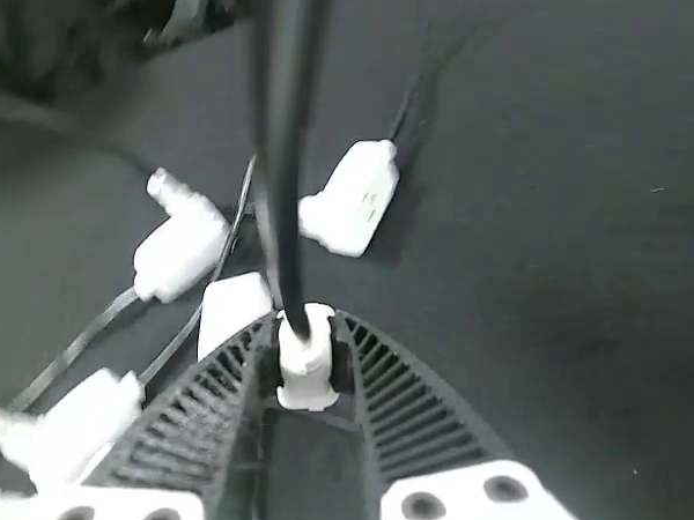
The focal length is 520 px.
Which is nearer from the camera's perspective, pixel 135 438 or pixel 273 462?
pixel 135 438

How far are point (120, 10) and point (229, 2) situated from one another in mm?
183

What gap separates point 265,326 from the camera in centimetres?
12.3

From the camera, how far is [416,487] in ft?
0.25

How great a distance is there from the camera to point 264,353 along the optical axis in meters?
0.12

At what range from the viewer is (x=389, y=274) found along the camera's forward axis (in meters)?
0.24

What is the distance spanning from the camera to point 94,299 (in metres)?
0.29

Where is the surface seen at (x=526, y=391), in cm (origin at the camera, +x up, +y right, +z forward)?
(-5.0, 6.8, 19.8)

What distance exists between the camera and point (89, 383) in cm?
25.6

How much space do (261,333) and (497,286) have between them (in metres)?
0.13

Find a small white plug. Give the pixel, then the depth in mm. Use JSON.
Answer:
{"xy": [308, 368], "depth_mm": 119}

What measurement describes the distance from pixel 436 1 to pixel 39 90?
307mm

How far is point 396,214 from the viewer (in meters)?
0.26

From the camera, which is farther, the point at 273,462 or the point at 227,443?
the point at 273,462

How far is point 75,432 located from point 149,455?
0.587 ft

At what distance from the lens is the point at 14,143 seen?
396mm

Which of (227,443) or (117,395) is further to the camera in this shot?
(117,395)

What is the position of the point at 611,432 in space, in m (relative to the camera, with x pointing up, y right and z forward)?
(-0.061, 0.093, 0.182)
